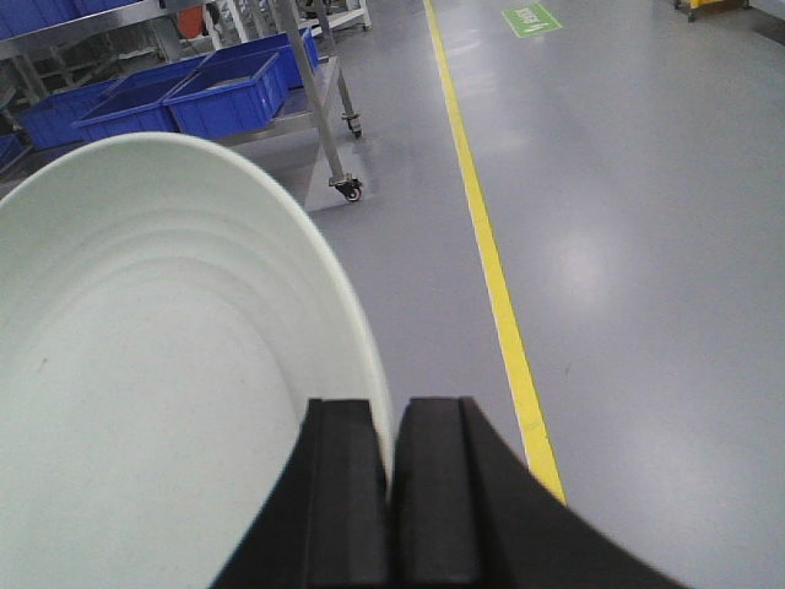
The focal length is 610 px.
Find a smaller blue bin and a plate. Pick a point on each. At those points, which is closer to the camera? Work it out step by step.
Smaller blue bin: at (233, 97), depth ≈ 226.1 cm
Plate: at (178, 307), depth ≈ 22.3 cm
Compare the depths: 22.3 < 226.1
Closer: plate
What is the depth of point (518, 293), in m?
1.74
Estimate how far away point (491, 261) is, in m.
1.90
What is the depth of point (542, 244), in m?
1.91
